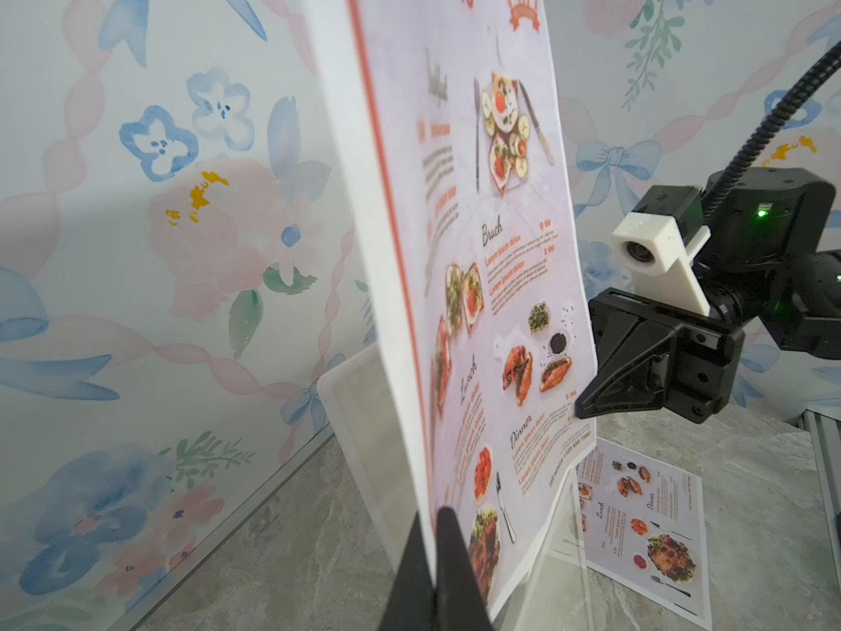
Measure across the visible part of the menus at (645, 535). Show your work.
Actual span ~ 17.9 cm
Edges: (585, 540), (704, 531)
Span in the image = sqrt((704 - 585)**2 + (540 - 531)**2) = 119 px
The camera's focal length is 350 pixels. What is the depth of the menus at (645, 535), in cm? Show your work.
Distance = focal length * actual span / span in the image = 350 * 17.9 / 119 = 52.6 cm
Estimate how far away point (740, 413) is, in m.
0.68
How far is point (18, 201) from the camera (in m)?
0.28
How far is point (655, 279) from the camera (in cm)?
25.3
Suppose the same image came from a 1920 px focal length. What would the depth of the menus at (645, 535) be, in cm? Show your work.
Distance = focal length * actual span / span in the image = 1920 * 17.9 / 119 = 288.8 cm
